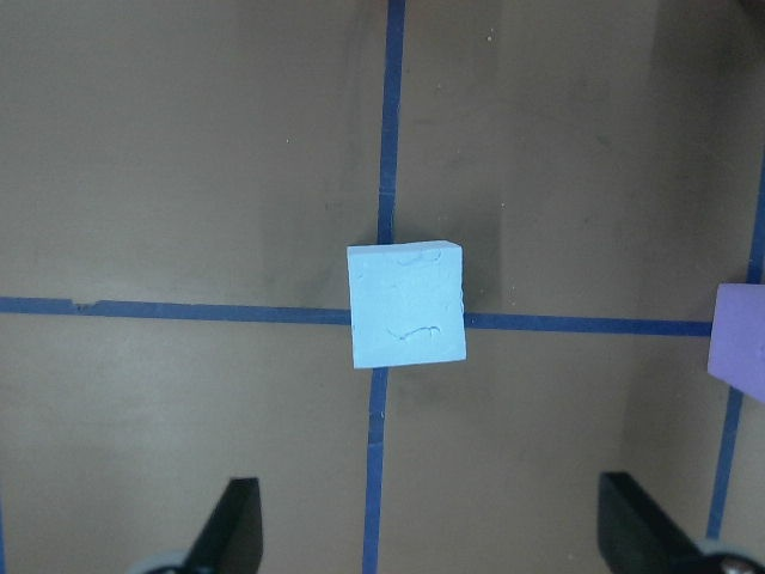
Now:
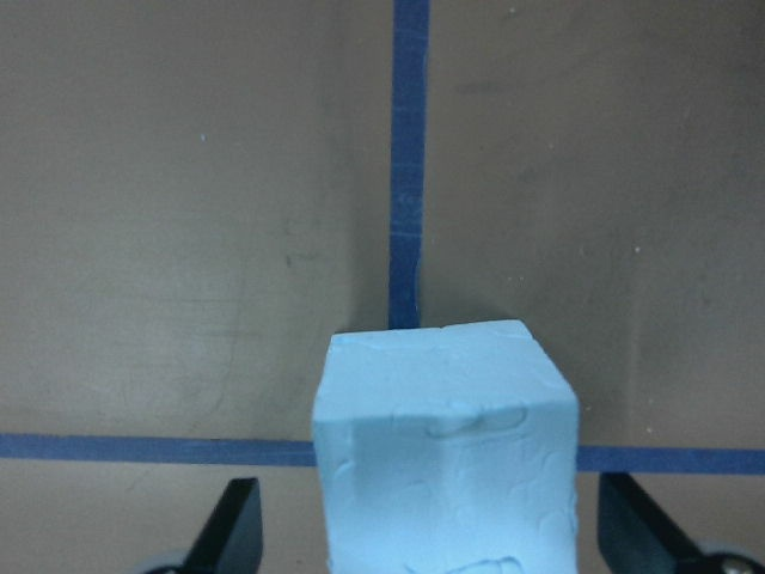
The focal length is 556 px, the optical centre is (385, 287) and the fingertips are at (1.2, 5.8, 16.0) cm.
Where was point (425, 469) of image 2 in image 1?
[396, 280]
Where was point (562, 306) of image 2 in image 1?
[466, 234]
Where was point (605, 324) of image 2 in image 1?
[488, 245]
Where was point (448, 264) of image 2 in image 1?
[408, 210]
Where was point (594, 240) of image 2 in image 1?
[481, 199]
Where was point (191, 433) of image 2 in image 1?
[268, 303]
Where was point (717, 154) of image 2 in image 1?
[539, 158]
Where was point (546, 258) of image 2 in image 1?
[458, 207]
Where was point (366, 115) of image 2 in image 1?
[369, 133]
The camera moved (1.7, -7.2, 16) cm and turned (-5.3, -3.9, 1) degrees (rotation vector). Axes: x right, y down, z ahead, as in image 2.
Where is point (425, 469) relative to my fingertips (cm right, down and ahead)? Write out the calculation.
Match in image 1: (396, 280)
Lens distortion: small
Corrected for the turn = (396, 280) rotated by (5.3, 3.9, -1) degrees = (434, 228)
Parallax in y = 228 - 469 = -241 px
Pixels from centre = 228 - 287 = -59 px
Depth = (focal length · move down - pixels from centre · move ahead) / parallax = (556 · (-7.2) - (-59) · 16) / (-241) = (-4003.2 - (-944)) / (-241) = -3059.2 / (-241) = 12.7 cm
Right of the camera = (x - centre x) · depth / focal length = (425 - 385) · 12.7 / 556 = 0.9 cm
Down from the camera = (y - centre y) · depth / focal length = (469 - 287) · 12.7 / 556 = 4.2 cm
Offset = (right, down, depth) - fingertips = (0.9, 4.2, 12.7) - (1.2, 5.8, 16.0) = (-0.3, -1.6, -3.3) cm
Between the fingers? no
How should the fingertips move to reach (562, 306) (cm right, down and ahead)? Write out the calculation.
Match in image 1: (466, 234)
Lens distortion: small
Corrected for the turn = (466, 234) rotated by (5.3, 3.9, -1) degrees = (505, 179)
Parallax in y = 179 - 306 = -127 px
Pixels from centre = 179 - 287 = -108 px
Depth = (focal length · move down - pixels from centre · move ahead) / parallax = (556 · (-7.2) - (-108) · 16) / (-127) = (-4003.2 - (-1728)) / (-127) = -2275.2 / (-127) = 17.9 cm
Right of the camera = (x - centre x) · depth / focal length = (562 - 385) · 17.9 / 556 = 5.7 cm
Down from the camera = (y - centre y) · depth / focal length = (306 - 287) · 17.9 / 556 = 0.6 cm
Offset = (right, down, depth) - fingertips = (5.7, 0.6, 17.9) - (1.2, 5.8, 16.0) = (4.5, -5.2, 1.9) cm
Between the fingers? no
